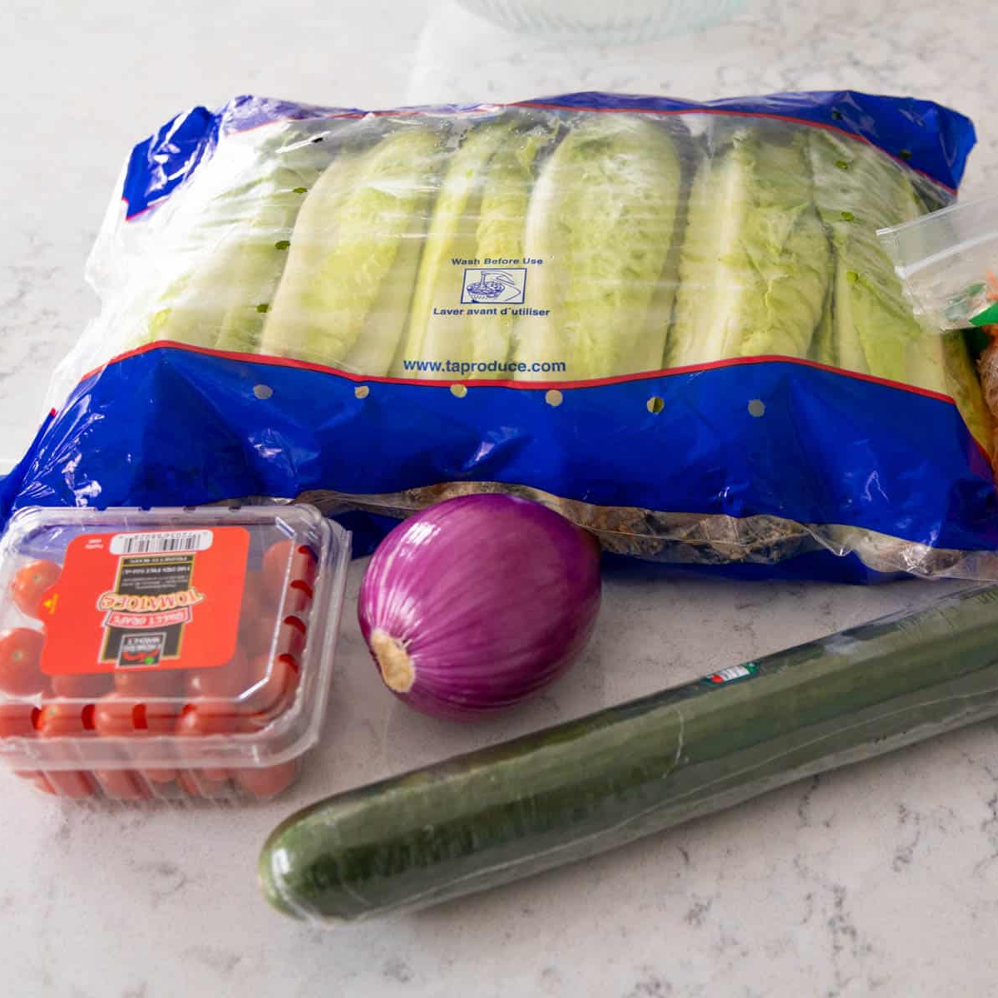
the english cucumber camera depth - 563 mm
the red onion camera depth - 581 mm
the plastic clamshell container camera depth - 571 mm
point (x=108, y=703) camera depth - 562 mm
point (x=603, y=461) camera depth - 633 mm
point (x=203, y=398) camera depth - 638 mm
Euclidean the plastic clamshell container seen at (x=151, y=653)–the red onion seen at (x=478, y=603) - 101 mm
